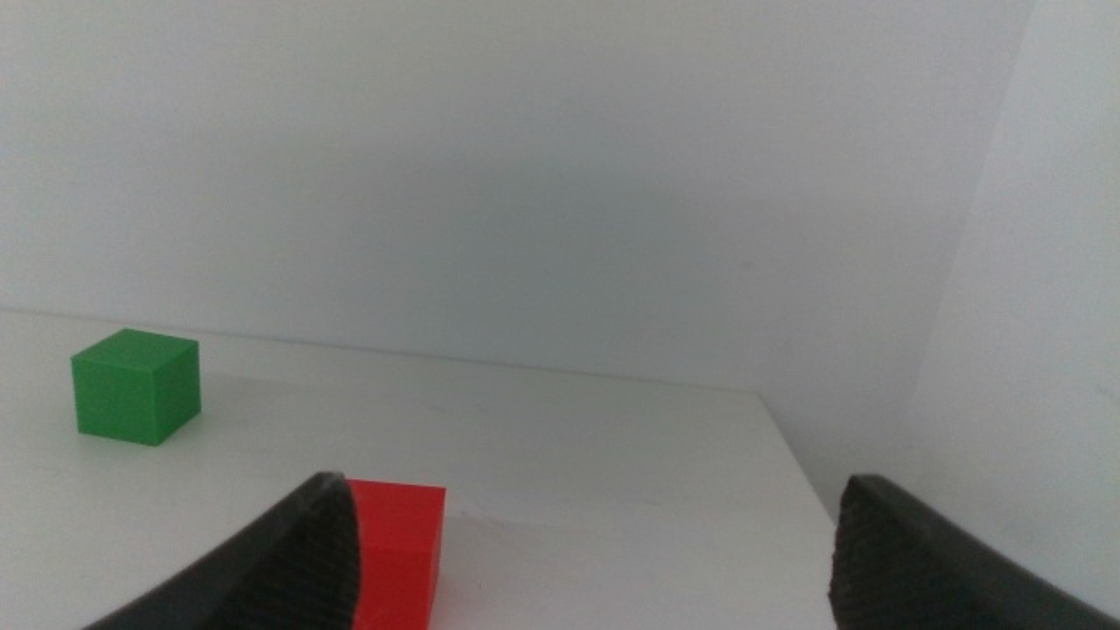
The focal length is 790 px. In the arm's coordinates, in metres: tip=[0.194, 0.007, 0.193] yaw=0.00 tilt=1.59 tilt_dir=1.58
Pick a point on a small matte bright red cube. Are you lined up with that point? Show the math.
Small matte bright red cube: at (394, 552)
Going straight down, the gripper lands: below the picture
Error right in the picture ≈ -0.055 m
Error up in the picture ≈ 0.187 m
Picture right, in the arm's axes = (cos(yaw), sin(yaw)) = (cos(0.00), sin(0.00)) = (1.000, 0.000)
Picture up, in the arm's axes = (-sin(yaw), cos(yaw)) = (0.000, 1.000)
Move = error right × picture right + error up × picture up = -0.055 × (1.000, 0.000) + 0.187 × (0.000, 1.000) = (-0.055, 0.187) m
New position = tip + move = (0.194, 0.007) + (-0.055, 0.187) = (0.139, 0.194) m
Distance to move = √((-0.055)² + 0.187²) = 0.195 m
Lined up (within 0.02 m)? 0.195 ≥ 0.02, so no
